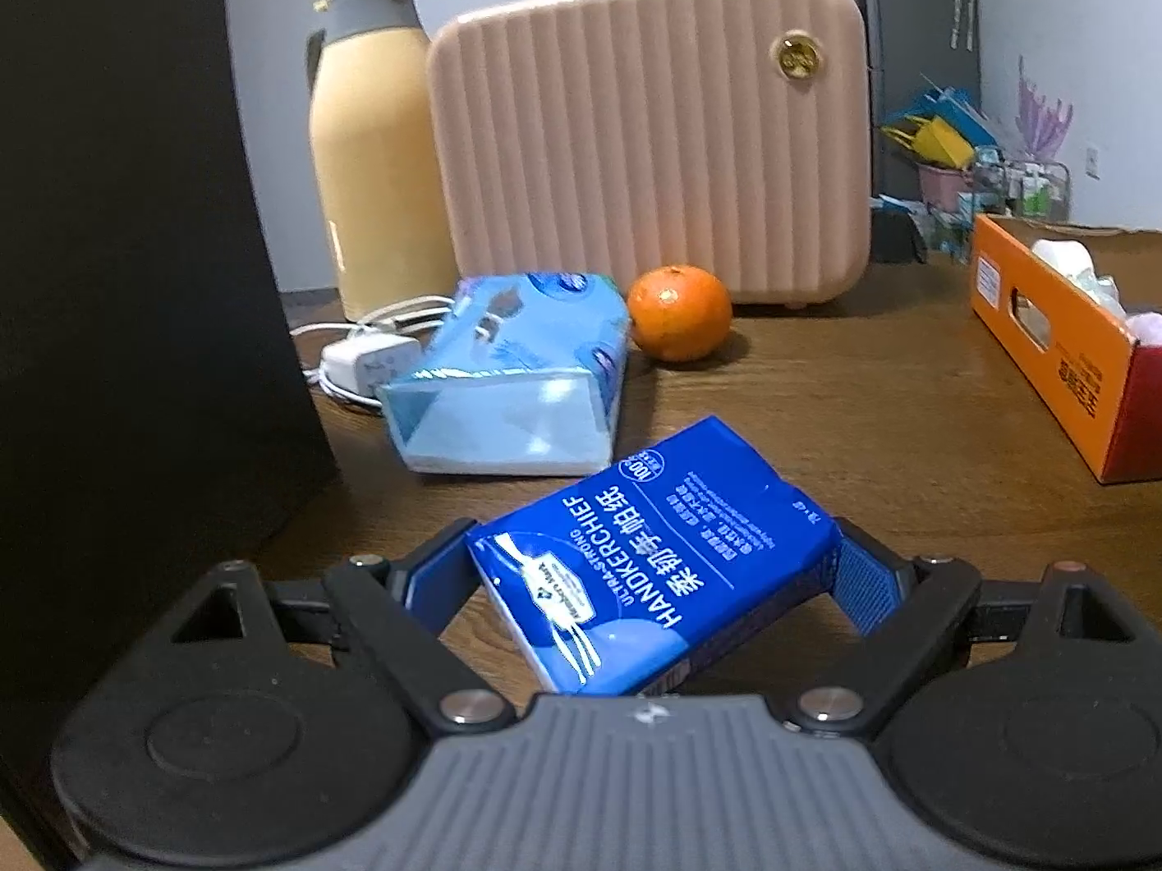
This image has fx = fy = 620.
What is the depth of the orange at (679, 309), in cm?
37.5
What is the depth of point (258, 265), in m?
0.24
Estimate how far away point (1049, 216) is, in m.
1.68
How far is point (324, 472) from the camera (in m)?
0.29
